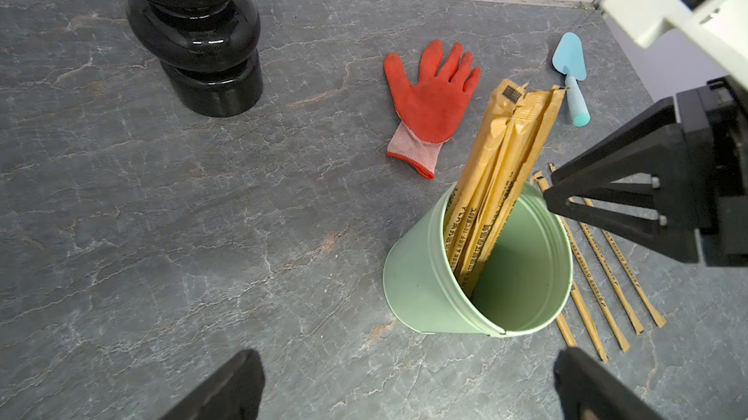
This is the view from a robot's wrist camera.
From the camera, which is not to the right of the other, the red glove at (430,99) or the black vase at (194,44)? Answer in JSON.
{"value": "the black vase"}
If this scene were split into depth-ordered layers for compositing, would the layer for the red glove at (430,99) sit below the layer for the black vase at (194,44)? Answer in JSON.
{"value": "yes"}
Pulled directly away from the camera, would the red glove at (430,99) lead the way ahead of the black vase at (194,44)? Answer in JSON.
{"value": "yes"}
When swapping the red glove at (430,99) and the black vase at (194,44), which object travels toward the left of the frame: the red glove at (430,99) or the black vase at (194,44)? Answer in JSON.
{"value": "the red glove"}
